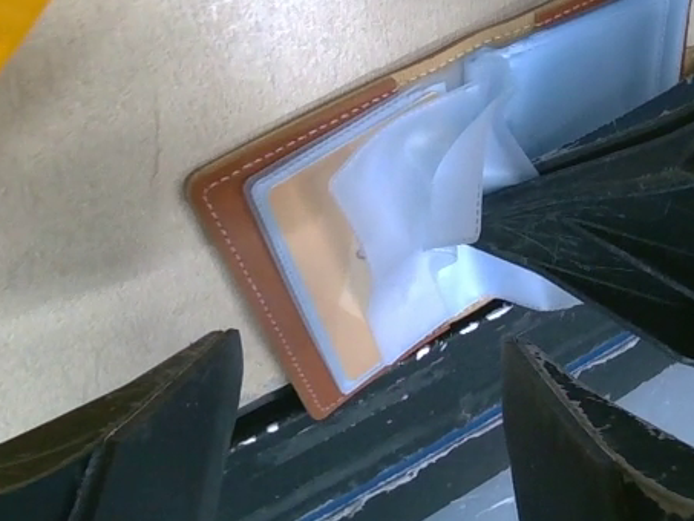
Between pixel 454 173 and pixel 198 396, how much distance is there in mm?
96

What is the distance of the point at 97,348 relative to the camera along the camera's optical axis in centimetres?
17.4

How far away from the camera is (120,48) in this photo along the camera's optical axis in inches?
5.27

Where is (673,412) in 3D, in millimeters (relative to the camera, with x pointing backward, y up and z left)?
(-395, -95, -203)

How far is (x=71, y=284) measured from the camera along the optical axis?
0.160 meters

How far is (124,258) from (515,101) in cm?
11.1

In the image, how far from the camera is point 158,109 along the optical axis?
145mm

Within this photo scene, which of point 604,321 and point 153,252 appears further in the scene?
point 604,321

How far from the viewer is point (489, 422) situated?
28.4 cm

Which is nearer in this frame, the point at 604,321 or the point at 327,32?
the point at 327,32

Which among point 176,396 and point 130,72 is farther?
point 130,72

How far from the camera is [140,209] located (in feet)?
0.514

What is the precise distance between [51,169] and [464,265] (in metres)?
0.123

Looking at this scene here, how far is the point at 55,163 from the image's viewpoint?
14.2cm

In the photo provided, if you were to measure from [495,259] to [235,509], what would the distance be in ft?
0.414

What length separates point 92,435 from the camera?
90mm

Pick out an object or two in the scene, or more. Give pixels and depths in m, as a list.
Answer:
- holder [273,267]: 0.180 m

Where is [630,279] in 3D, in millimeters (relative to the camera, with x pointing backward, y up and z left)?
(-173, -5, -77)
